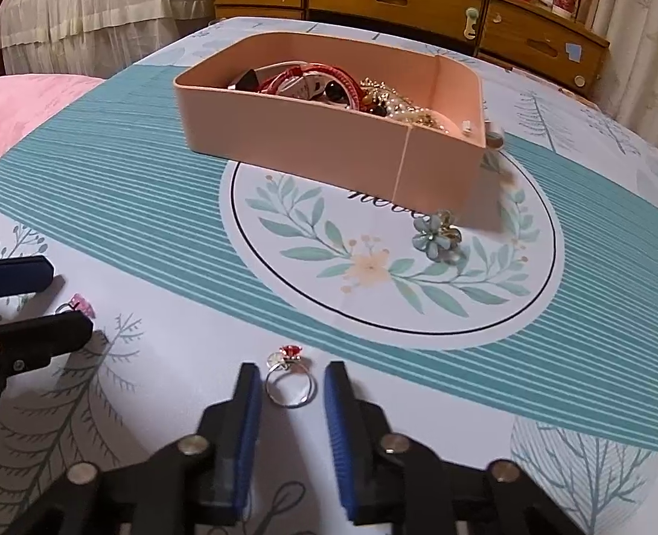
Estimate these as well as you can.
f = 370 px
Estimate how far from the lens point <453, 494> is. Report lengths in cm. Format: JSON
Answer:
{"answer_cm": 6.7}
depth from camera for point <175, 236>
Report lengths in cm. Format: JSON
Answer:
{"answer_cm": 16.8}
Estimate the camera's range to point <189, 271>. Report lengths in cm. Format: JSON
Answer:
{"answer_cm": 15.6}
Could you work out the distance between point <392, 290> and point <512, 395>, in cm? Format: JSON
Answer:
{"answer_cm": 6.9}
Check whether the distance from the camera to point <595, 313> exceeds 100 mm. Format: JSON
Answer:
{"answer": true}
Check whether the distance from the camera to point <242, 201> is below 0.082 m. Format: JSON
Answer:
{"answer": false}
